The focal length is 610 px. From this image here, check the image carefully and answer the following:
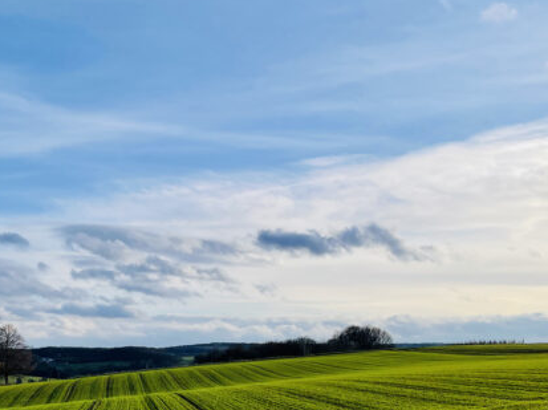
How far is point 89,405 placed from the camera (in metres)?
70.9

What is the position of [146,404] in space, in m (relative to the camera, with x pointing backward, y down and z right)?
(-70.15, 23.26, -14.81)

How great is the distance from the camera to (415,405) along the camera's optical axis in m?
46.4

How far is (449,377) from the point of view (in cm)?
6523

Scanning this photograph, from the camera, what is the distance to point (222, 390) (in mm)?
77423

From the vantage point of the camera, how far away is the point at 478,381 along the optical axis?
59206 mm

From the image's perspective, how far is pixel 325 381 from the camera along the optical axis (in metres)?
76.6

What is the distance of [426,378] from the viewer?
6581 cm

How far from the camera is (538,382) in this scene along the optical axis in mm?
54105

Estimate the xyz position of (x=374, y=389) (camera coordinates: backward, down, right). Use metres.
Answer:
(-60.91, 18.59, 10.04)

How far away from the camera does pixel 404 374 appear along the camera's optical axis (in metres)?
74.8
